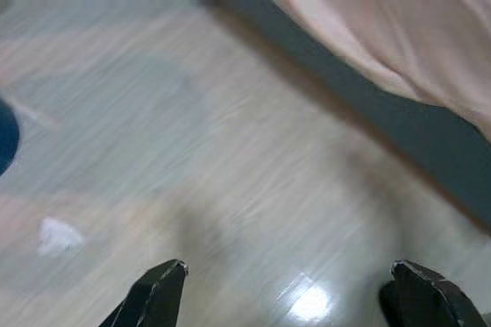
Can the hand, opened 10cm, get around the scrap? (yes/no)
Yes.

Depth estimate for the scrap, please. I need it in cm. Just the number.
70.7

